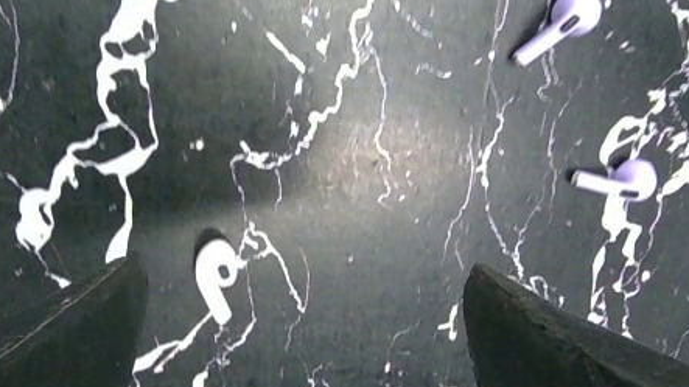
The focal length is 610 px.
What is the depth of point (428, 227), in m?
0.230
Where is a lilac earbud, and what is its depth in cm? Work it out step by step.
Location: (633, 182)
Edges: (571, 179), (657, 179)
Size in pixels = 657 - 571 = 86 px
True size ≈ 3.4 cm
Depth = focal length · true size / size in pixels = 610 · 3.4 / 86 = 24.1 cm
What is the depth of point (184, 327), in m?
0.220
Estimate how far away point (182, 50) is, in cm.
19.0
